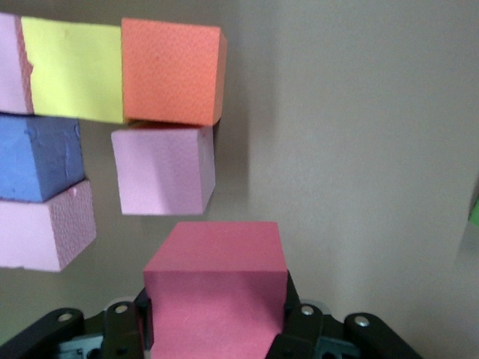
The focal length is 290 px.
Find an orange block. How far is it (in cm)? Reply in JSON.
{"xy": [172, 71], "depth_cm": 18.0}
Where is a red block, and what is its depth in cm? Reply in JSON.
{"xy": [215, 289], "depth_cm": 12.2}
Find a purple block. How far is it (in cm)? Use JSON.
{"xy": [24, 233], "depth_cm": 22.3}
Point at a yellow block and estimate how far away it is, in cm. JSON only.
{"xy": [71, 71], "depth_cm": 18.5}
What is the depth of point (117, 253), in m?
0.294
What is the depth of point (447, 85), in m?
0.233
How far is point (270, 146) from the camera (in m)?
0.254
